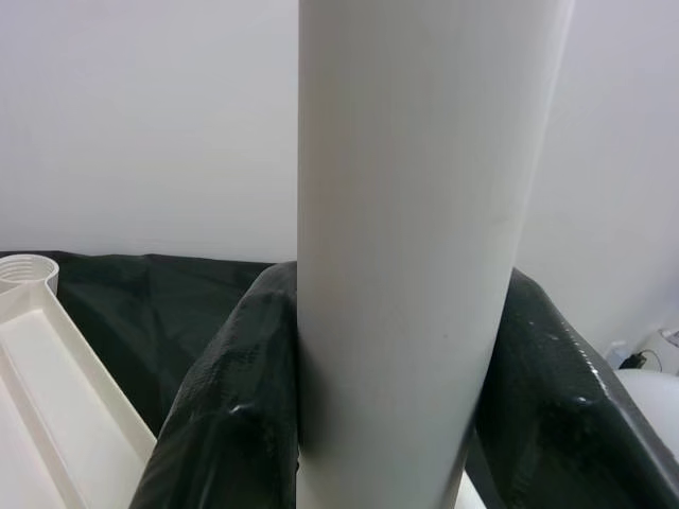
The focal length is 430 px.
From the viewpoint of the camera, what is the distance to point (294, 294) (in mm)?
74

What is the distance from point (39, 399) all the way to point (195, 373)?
1.250ft

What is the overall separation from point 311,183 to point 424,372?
0.03 metres

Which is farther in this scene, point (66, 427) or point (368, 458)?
point (66, 427)

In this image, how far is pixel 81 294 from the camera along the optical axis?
0.48 meters

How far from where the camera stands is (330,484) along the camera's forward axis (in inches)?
2.93

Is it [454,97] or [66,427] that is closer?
[454,97]

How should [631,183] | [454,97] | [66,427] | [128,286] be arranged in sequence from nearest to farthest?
[454,97] < [66,427] < [128,286] < [631,183]

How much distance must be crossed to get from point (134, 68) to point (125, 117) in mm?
52

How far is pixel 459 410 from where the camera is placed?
0.07 metres

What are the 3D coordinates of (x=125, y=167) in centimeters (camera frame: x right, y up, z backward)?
(-25.2, 9.8, -49.2)

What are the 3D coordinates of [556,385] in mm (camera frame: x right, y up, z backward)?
(28, -18, -58)

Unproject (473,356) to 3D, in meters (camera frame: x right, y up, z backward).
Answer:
(0.019, -0.015, -0.064)

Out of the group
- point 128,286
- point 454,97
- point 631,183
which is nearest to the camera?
point 454,97

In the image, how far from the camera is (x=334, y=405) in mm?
68

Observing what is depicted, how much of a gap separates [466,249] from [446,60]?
0.078 ft

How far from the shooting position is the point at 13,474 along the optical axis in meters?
0.30

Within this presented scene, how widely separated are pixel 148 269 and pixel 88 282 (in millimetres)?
69

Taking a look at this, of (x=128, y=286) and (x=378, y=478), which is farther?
(x=128, y=286)

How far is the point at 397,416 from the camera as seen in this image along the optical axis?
0.214 ft

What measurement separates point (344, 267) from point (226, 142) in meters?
0.51

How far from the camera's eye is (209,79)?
1.585 ft

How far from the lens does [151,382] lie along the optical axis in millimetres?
407
